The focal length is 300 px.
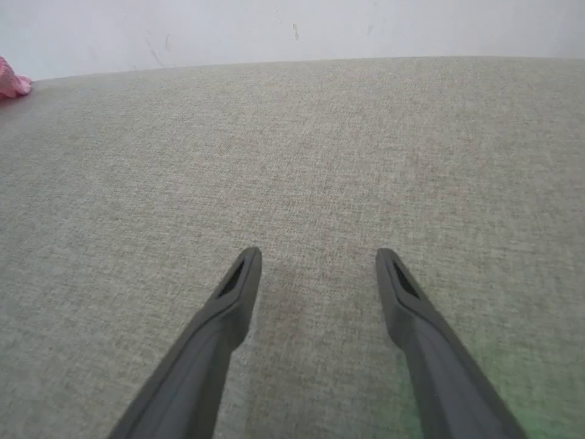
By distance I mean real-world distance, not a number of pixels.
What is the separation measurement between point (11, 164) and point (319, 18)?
39.1 cm

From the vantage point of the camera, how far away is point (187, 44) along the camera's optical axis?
1.716 feet

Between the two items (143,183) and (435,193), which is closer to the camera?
(435,193)

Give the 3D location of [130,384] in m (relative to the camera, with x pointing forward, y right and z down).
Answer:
(0.093, -0.050, 0.051)

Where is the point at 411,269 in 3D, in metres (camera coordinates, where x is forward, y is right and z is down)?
(0.101, 0.042, 0.017)

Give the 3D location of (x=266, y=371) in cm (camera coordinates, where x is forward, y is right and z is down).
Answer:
(8.8, -0.8, 4.6)

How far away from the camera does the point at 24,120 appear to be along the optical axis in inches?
10.92

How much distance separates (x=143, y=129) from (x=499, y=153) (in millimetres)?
215

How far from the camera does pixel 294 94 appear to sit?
225mm

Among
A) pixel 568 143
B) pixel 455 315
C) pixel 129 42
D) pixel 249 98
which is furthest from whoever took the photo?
pixel 129 42

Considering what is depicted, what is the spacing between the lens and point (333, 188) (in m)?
0.13

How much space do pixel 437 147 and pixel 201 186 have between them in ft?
0.39

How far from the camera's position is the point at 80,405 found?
92 mm

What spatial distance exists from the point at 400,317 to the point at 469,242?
0.05 m

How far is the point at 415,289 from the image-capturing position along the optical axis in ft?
0.27

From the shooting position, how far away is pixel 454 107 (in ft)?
0.58

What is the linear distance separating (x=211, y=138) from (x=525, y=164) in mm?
167

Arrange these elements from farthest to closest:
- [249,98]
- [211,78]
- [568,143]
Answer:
[211,78] → [249,98] → [568,143]

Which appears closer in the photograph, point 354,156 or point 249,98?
point 354,156

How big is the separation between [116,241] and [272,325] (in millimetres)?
81

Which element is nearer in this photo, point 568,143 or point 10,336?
point 10,336

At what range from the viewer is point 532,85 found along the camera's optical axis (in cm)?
18.8

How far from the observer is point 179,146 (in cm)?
18.5
